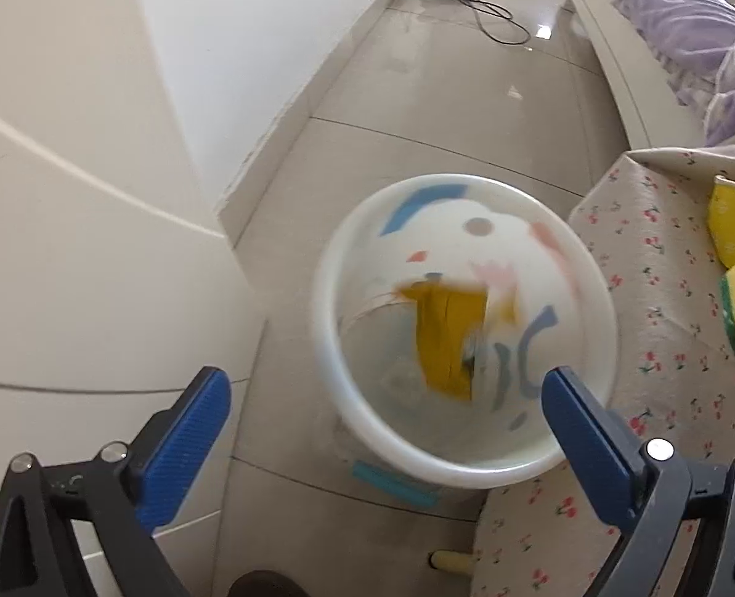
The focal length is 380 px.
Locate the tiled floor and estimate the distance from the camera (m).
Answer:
[450, 111], 0.703 m

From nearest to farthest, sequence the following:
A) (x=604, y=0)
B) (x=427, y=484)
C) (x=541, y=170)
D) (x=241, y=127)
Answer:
(x=427, y=484) → (x=241, y=127) → (x=541, y=170) → (x=604, y=0)

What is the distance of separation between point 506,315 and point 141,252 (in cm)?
27.7

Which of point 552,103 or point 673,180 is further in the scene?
point 552,103

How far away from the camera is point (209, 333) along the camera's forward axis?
1.032 ft

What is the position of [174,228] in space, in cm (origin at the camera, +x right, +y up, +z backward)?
(-12.6, 4.3, -22.1)

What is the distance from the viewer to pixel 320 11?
1.711ft

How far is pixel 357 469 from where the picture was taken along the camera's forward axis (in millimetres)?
324

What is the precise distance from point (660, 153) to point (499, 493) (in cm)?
30.8

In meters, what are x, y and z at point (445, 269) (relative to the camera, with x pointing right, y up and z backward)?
(0.066, 0.024, -0.317)

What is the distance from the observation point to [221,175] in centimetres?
45.2

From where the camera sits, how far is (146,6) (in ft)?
0.660

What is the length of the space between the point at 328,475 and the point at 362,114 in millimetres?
625

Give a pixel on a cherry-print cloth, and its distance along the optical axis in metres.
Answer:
(665, 273), 0.200 metres

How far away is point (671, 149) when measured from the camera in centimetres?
22.9

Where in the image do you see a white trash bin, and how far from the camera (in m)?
[332,347], 0.178 m

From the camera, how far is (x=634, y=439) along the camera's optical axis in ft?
0.220

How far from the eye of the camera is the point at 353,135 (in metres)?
0.652

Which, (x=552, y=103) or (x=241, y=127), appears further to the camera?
(x=552, y=103)

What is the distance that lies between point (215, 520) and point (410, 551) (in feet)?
0.789
